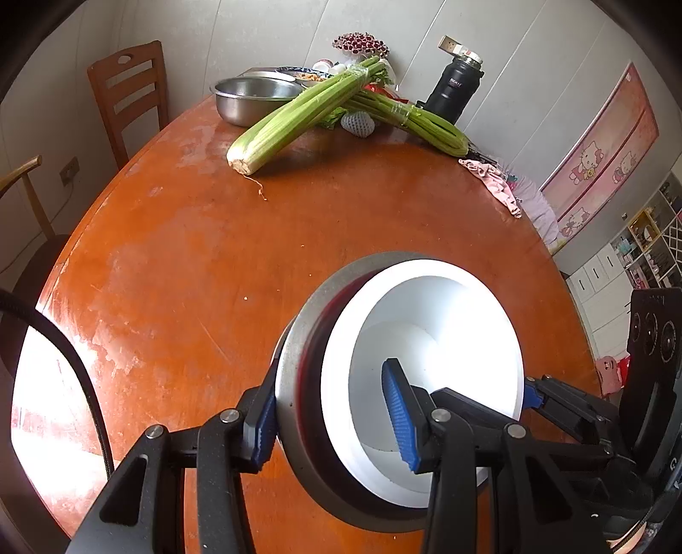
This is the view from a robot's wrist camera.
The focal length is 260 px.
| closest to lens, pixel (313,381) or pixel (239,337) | Pixel (313,381) |
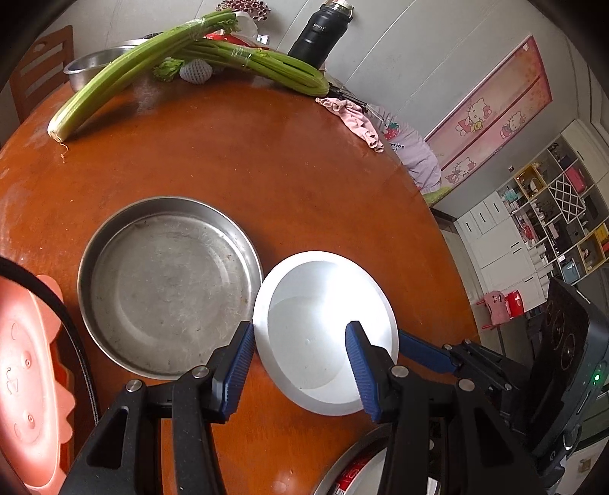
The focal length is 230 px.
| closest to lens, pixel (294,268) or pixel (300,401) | Pixel (300,401) |
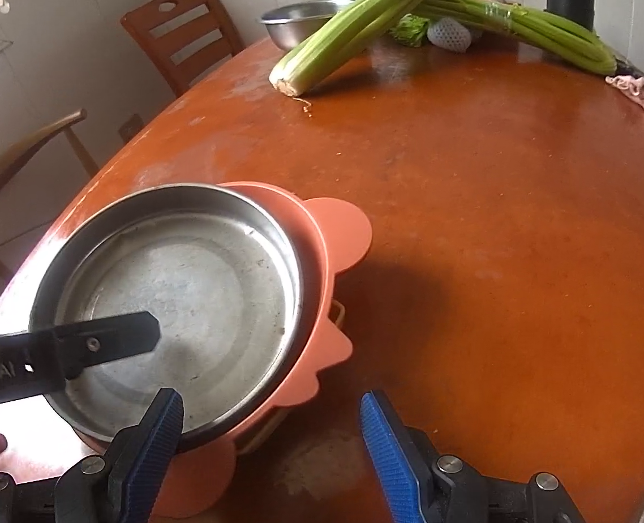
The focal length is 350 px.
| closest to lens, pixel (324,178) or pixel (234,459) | Pixel (234,459) |
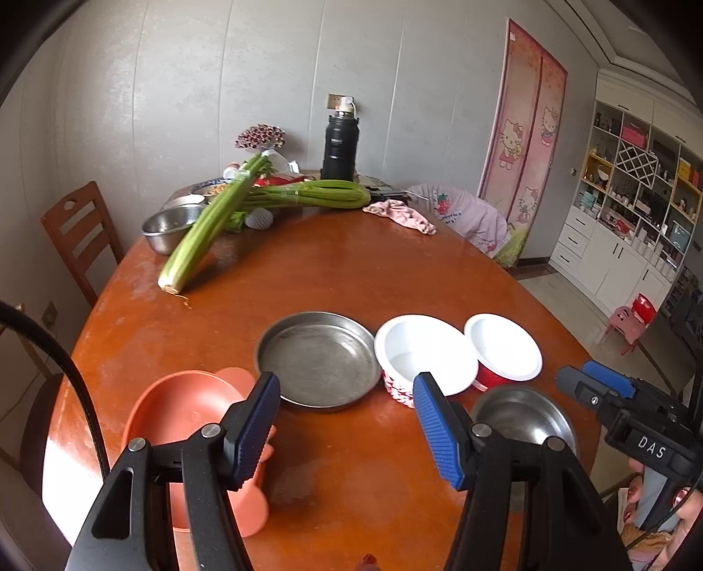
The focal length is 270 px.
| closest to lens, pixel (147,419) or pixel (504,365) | Pixel (147,419) |
